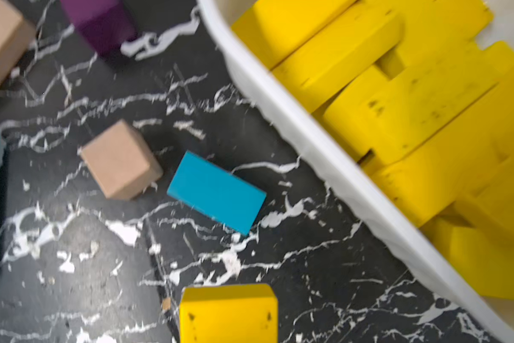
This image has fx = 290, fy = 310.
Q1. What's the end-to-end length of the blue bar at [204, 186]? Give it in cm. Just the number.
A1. 5.0

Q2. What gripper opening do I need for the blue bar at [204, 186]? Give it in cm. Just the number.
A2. 2.5

